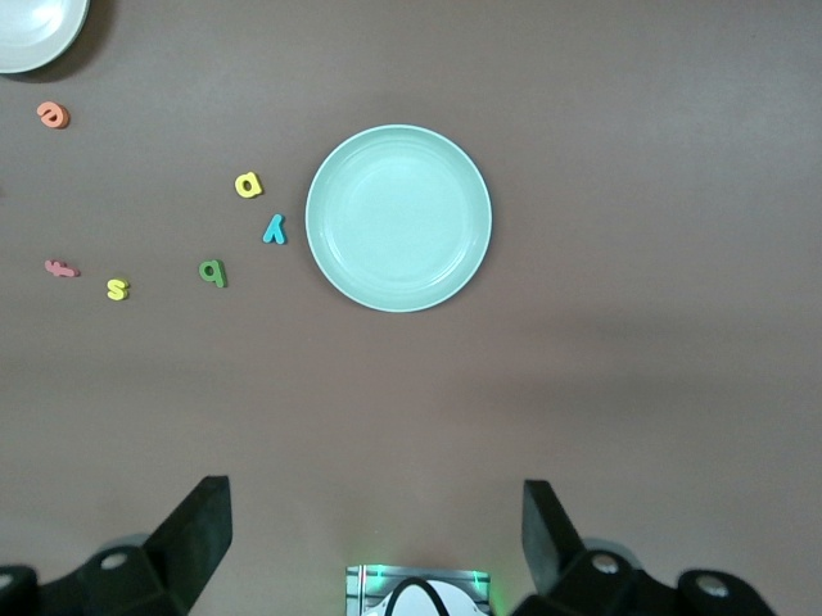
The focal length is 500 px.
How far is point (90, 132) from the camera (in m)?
0.535
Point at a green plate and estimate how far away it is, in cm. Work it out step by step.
Location: (400, 218)
Edge pixels: (305, 218), (492, 218)
Span in pixels = 492 - 305 = 187 px
Actual span: about 20.1 cm
Distance from the camera = focal length * actual span / span in pixels = 500 * 20.1 / 187 = 53.7 cm
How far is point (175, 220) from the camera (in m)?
0.559
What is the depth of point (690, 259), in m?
0.562
